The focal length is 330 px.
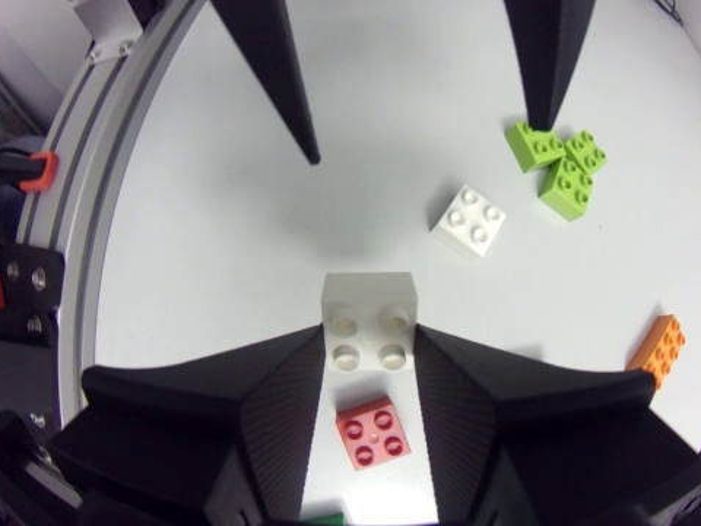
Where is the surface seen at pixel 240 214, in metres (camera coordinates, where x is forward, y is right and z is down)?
(0.195, -0.068, -0.029)

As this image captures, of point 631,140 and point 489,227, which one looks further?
point 631,140

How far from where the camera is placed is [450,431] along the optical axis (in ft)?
0.209

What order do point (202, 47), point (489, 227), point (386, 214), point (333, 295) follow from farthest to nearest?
point (202, 47) → point (386, 214) → point (489, 227) → point (333, 295)

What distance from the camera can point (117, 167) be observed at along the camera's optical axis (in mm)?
189

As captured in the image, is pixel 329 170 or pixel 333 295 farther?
pixel 329 170

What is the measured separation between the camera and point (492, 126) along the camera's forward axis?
0.209 metres

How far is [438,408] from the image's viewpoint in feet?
0.244

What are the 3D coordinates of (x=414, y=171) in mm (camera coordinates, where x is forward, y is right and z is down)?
(201, 40, -57)

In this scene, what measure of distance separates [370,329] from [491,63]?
0.243 meters

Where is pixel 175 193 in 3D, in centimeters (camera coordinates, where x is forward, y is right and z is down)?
(19.7, -11.7, -4.4)

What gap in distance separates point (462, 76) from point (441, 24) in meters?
0.067

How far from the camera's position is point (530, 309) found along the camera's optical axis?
7.33 inches

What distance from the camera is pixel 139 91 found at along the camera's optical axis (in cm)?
19.3

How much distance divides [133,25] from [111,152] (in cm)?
10.8

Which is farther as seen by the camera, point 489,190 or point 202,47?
point 202,47

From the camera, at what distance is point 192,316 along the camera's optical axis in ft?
0.600

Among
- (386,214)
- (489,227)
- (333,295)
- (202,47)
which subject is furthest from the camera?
(202,47)

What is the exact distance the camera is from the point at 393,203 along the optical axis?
19.7 centimetres

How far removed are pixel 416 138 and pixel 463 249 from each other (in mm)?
81

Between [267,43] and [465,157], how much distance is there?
17.1 cm

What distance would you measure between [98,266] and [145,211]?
0.173ft

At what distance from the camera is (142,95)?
0.197 metres
